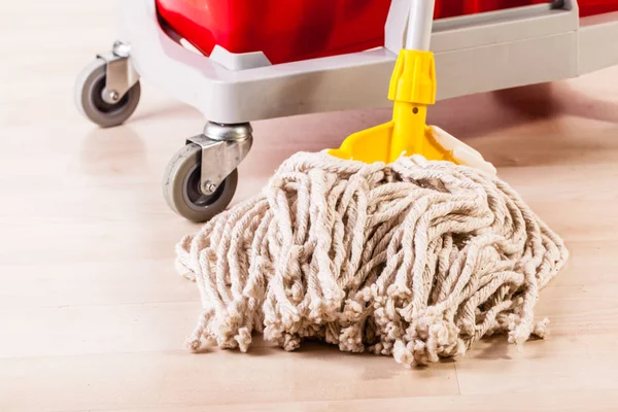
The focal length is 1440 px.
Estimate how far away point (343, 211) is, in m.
1.220
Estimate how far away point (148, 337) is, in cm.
121.4
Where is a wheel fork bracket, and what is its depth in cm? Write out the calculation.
Pixel: (221, 151)
Edges: (201, 190), (239, 124)
Apparent size = √((239 - 201)² + (190 - 124)²) = 76 px
Actual size ≈ 7.3 cm
Distance from the camera = focal length · actual size / apparent size = 1440 · 7.3 / 76 = 138.3 cm
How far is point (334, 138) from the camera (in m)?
1.601
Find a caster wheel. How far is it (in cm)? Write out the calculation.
Pixel: (191, 190)
Edges: (171, 160), (217, 213)
Apparent size = √((217 - 171)² + (213 - 160)²) = 70 px
Actual size ≈ 6.8 cm
Distance from the camera = focal length · actual size / apparent size = 1440 · 6.8 / 70 = 139.9 cm
